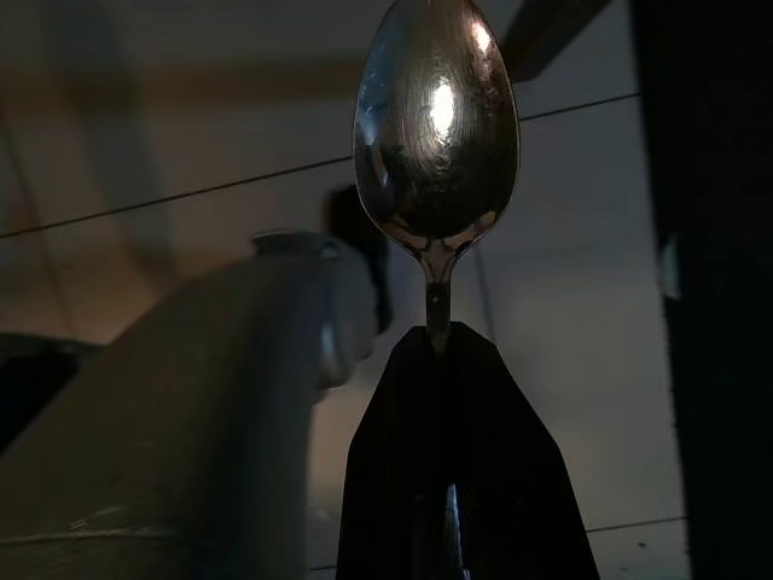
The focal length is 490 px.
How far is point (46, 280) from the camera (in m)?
0.657
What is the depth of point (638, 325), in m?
0.613
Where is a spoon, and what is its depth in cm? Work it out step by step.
Position in the image: (436, 117)
Endpoints: (355, 177), (515, 177)
Span in pixels = 515 - 355 = 160 px
Real span: about 3.6 cm
Distance = focal length * real span / span in pixels = 490 * 3.6 / 160 = 11.0 cm
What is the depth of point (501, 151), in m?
0.105
